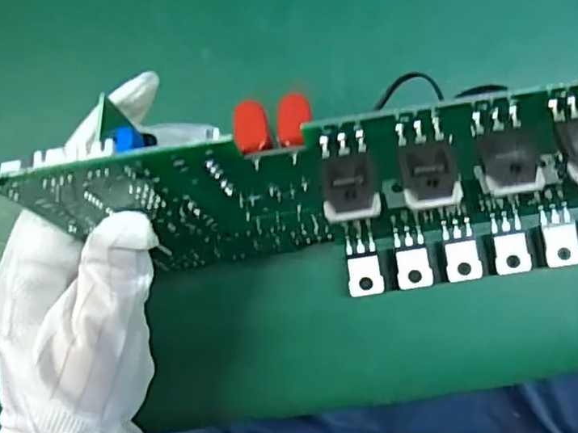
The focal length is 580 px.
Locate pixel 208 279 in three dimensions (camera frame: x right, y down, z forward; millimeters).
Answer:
(-39, 30, 289)

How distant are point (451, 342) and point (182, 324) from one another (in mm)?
130

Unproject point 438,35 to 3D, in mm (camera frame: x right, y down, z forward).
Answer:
(76, -91, 284)

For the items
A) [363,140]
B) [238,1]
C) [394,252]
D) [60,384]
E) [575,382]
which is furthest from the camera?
[575,382]

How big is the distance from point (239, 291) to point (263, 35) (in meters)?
0.129

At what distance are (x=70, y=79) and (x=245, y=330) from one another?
153 mm

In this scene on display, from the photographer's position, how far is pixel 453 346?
274 millimetres

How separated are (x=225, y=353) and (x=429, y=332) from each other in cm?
9.9

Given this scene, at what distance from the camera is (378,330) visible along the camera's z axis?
10.96 inches

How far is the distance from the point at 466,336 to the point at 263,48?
6.86 inches

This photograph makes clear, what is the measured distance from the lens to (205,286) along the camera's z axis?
0.950 ft

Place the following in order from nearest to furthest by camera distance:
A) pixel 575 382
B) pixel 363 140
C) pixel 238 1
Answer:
pixel 363 140, pixel 238 1, pixel 575 382

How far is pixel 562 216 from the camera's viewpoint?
0.851 feet

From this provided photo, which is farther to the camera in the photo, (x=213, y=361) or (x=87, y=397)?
(x=213, y=361)

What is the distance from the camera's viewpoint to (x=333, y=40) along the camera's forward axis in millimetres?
292

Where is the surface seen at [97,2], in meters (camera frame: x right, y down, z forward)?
(-0.098, -0.111, 0.305)

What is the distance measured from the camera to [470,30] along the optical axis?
281 mm

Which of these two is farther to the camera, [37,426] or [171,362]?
[171,362]

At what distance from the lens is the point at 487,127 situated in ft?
0.547

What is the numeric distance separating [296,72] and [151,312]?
138 millimetres

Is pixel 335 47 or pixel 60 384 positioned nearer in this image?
pixel 60 384

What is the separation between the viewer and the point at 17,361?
0.225m

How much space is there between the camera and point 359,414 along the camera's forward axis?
0.386 metres
